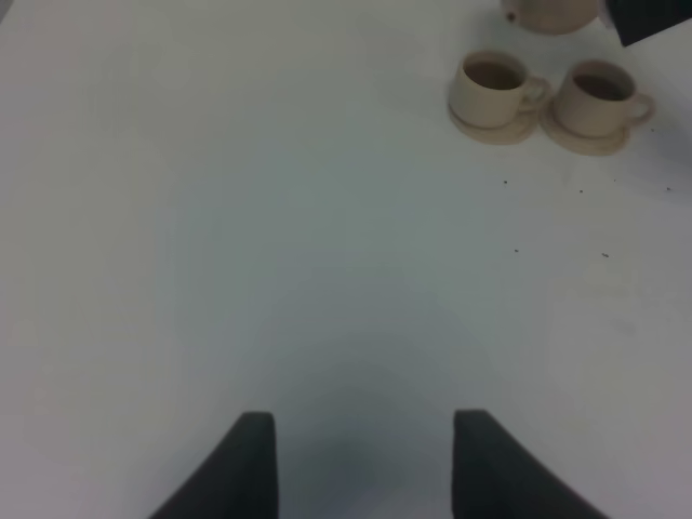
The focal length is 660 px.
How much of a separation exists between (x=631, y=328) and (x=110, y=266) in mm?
233

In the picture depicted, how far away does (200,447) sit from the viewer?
0.25 m

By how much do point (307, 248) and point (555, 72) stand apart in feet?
0.69

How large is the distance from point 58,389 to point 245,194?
0.404 feet

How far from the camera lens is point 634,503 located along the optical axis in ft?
0.81

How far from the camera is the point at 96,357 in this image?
0.27 m

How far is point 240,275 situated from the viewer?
11.67 inches

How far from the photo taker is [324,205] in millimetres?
324

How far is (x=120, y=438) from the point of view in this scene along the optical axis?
0.820ft

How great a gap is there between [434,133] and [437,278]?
0.321 ft

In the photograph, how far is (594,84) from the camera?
0.37 meters

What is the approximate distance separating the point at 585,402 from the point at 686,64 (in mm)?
262

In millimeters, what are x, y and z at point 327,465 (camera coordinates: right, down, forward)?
(-7, 79, 249)

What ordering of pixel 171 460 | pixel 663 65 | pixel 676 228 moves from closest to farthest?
pixel 171 460, pixel 676 228, pixel 663 65

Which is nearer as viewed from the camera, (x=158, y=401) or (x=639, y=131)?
(x=158, y=401)

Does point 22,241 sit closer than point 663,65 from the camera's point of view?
Yes

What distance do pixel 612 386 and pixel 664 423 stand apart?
0.02 m

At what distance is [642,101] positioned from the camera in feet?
1.23

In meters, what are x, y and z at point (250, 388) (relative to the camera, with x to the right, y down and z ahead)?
(-0.038, 0.053, 0.264)

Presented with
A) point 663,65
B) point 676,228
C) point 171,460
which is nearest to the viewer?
point 171,460

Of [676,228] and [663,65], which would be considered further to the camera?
[663,65]

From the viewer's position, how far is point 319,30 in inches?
16.26

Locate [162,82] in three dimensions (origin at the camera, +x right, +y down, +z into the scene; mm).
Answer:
(-102, -97, 372)
